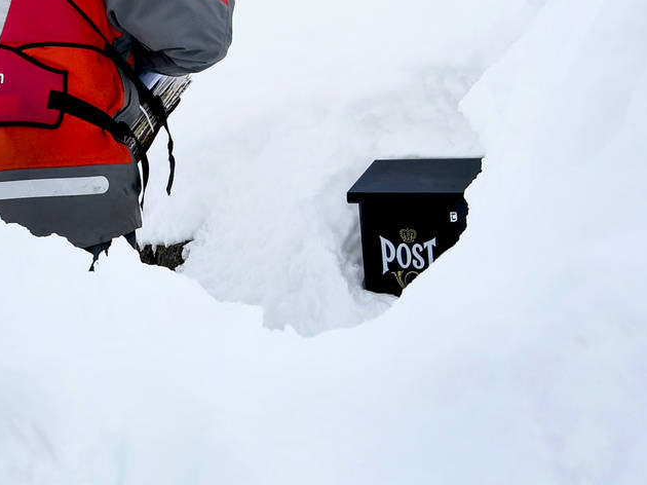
Q: Could you estimate how far the red jacket is from the camera, in meters? No need to be exact. Tell me briefly.
A: Roughly 1.9 metres.
